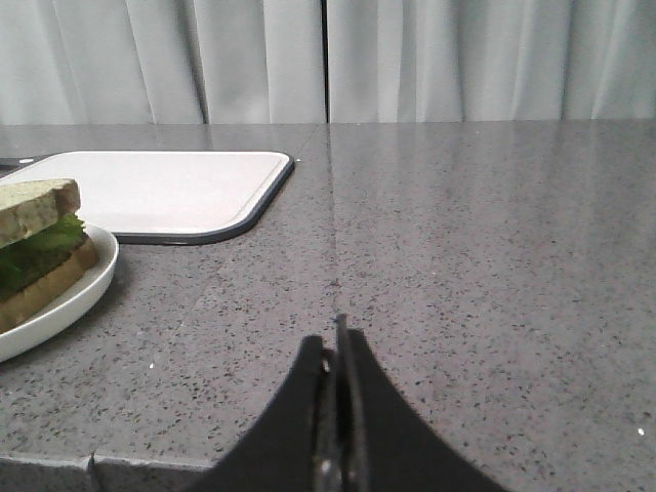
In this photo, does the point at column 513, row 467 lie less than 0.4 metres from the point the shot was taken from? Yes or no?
Yes.

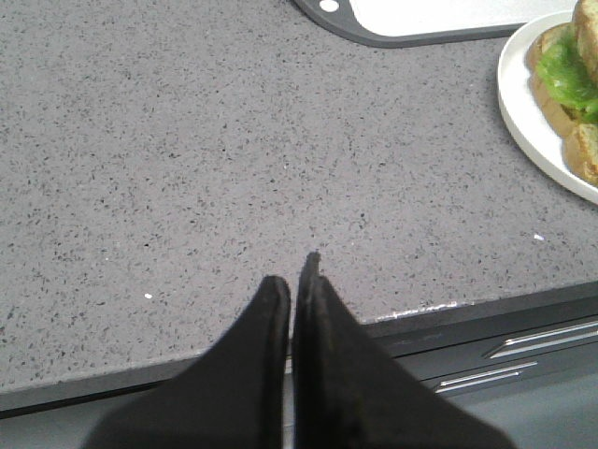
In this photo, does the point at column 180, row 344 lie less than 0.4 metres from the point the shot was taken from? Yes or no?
Yes.

